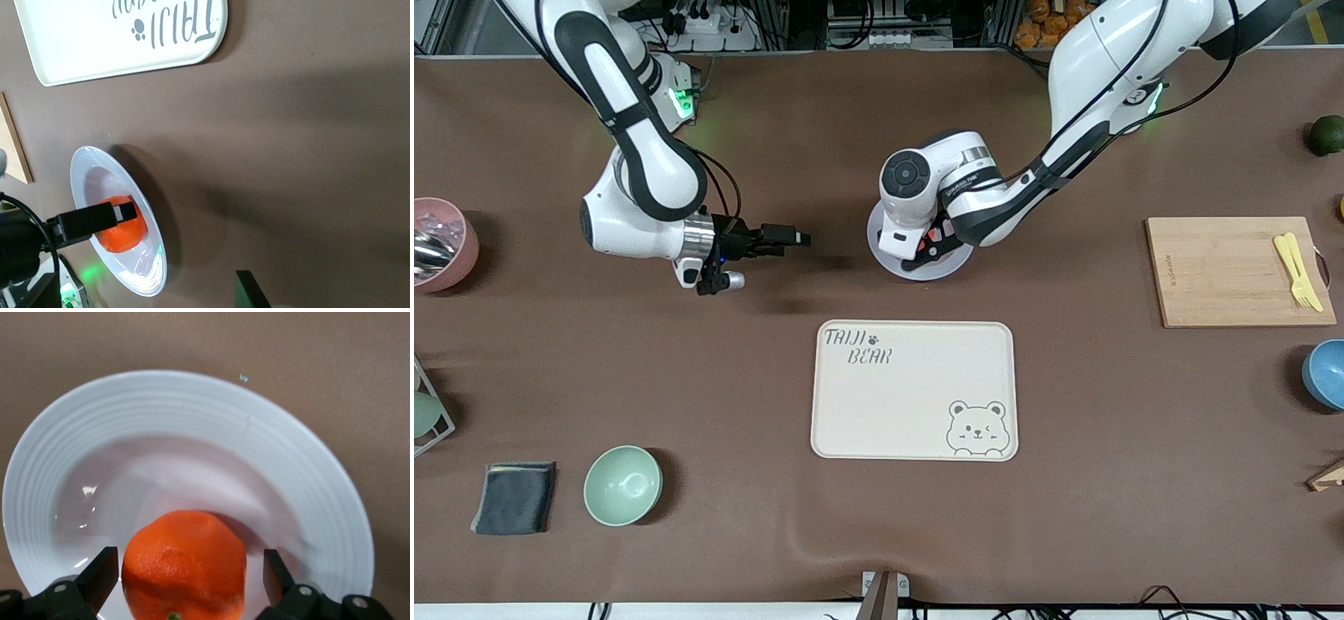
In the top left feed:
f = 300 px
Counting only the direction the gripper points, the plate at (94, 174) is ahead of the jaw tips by 259 millimeters.
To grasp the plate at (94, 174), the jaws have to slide left.
